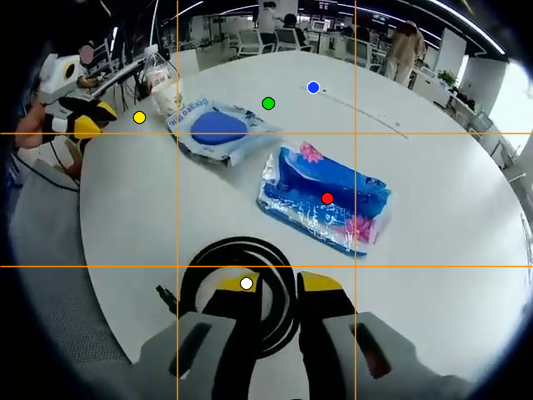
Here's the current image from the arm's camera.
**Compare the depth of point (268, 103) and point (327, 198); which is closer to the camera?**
point (327, 198)

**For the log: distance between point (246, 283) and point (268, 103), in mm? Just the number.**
327

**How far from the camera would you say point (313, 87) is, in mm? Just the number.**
388

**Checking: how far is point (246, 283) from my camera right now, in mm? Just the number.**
87

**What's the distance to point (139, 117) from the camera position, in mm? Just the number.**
336

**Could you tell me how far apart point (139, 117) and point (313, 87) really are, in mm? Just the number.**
471

